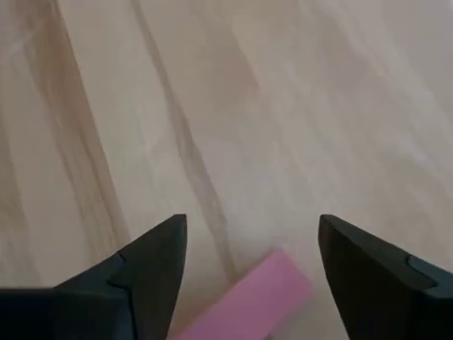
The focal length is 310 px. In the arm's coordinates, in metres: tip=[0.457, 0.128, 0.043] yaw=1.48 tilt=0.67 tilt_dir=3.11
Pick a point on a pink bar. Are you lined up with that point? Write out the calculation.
Pink bar: pixel (246, 304)
Spot straight below the gripper: (250, 239)
Offset right in the picture ≈ -0.002 m
Offset up in the picture ≈ -0.029 m
Picture right, in the arm's axes = (cos(yaw), sin(yaw)) = (cos(1.48), sin(1.48)) = (0.091, 0.996)
Picture up, in the arm's axes = (-sin(yaw), cos(yaw)) = (-0.996, 0.091)
Move = offset right × picture right + offset up × picture up = -0.002 × (0.091, 0.996) + (-0.029) × (-0.996, 0.091) = (0.029, -0.005) m
Goal = tip + move = (0.457, 0.128) + (0.029, -0.005) = (0.486, 0.123) m
Length of the move = √(0.029² + (-0.005)²) = 0.029 m
Lined up (within 0.02 m)? 0.029 ≥ 0.02, so no
